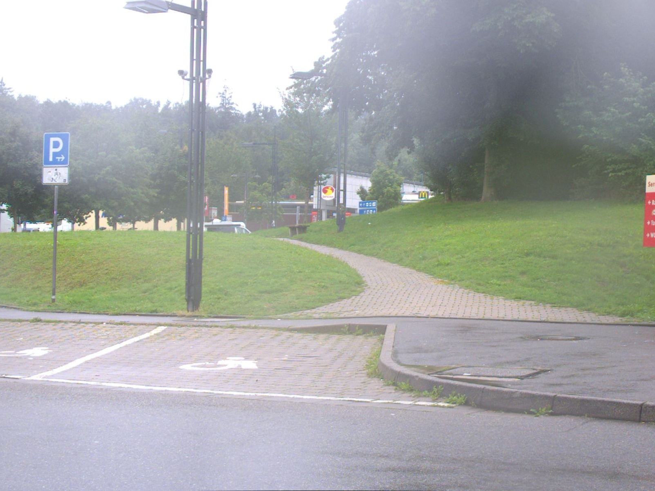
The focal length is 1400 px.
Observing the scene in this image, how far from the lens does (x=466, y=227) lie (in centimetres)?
3766

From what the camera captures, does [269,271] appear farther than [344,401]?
Yes

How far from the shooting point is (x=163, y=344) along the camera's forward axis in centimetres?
1838

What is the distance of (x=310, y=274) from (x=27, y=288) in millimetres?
6070

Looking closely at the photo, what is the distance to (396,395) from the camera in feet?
42.6

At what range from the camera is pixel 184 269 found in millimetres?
27394

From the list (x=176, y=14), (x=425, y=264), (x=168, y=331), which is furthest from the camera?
(x=425, y=264)

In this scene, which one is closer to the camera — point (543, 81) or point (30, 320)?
point (30, 320)

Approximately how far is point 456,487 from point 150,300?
57.5 ft

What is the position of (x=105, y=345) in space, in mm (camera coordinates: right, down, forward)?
(-2919, 1312, 18453)

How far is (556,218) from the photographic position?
38505 mm

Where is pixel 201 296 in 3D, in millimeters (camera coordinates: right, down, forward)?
(-2097, 833, 23300)

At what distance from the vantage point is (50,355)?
17252 mm

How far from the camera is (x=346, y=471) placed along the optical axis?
873 centimetres

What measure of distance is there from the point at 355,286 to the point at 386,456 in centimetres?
1578

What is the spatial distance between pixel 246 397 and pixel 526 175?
1501 inches

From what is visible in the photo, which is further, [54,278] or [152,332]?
[54,278]

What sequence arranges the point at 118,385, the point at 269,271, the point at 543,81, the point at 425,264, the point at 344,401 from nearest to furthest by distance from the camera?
the point at 344,401 < the point at 118,385 < the point at 269,271 < the point at 425,264 < the point at 543,81

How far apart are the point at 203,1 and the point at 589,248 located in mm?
10671

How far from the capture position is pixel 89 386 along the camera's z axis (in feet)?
46.4

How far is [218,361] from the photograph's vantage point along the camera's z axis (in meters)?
16.3

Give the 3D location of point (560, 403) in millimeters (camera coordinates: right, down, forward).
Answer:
(1862, 1253, 11225)

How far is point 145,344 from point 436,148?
106 ft
